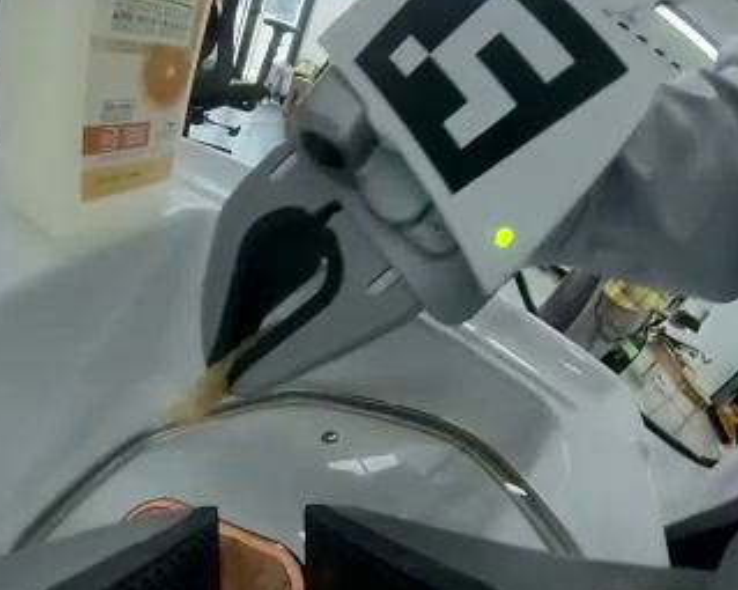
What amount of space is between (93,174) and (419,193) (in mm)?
150

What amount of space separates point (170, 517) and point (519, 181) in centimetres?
13.1

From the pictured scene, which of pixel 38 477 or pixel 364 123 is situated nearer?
pixel 364 123

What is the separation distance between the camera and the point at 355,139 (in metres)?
0.104

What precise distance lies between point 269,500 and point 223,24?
4.465 ft

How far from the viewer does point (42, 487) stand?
0.133 metres

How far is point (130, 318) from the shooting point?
7.30 inches

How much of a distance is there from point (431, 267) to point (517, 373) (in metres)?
0.152

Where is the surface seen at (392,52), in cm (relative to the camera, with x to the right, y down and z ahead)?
(0.9, -6.5, 8.9)

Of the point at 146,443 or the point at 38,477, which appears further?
the point at 146,443

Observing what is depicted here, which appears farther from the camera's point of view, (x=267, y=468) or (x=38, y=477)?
(x=267, y=468)

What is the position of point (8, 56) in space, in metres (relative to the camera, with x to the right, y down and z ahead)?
(-0.151, -0.121, 0.090)

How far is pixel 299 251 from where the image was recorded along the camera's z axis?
157 mm

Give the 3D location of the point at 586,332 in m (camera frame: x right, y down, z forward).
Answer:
(0.823, 0.119, 1.297)

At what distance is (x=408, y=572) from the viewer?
0.061 metres

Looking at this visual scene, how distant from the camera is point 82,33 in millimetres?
95

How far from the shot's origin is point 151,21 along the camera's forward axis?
12.1 cm

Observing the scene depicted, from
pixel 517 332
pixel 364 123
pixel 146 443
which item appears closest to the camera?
pixel 364 123

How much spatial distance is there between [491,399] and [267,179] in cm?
19.6

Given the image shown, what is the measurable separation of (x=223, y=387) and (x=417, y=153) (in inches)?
5.11

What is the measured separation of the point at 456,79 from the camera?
0.084 metres

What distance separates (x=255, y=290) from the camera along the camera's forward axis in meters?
0.161

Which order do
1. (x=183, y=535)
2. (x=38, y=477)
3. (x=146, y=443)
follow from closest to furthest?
(x=183, y=535), (x=38, y=477), (x=146, y=443)
